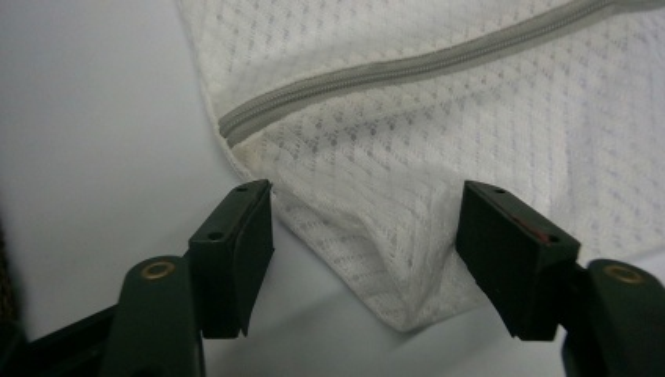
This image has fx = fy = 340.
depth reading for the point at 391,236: 11 centimetres.
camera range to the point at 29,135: 12 centimetres.
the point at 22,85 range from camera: 13 centimetres.
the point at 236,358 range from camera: 10 centimetres.
